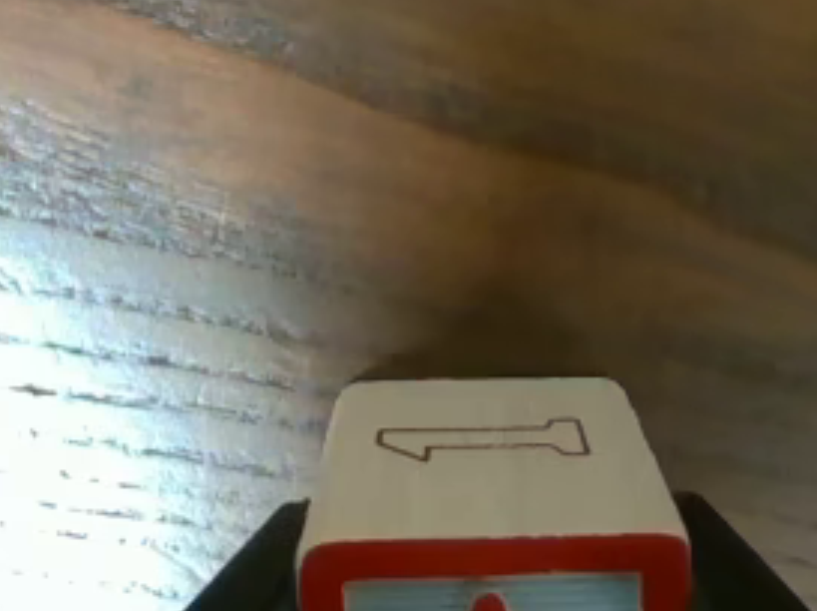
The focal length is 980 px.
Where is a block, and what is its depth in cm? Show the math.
Position in the image: (492, 561)
Edge pixels: (300, 570), (689, 570)
Apparent span = 689 - 300 = 389 px
Actual span ≈ 2.9 cm
Depth = focal length × actual span / apparent span = 980 × 2.9 / 389 = 7.3 cm
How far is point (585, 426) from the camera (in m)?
0.089
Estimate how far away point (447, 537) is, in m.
0.073
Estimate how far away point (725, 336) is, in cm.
10.1
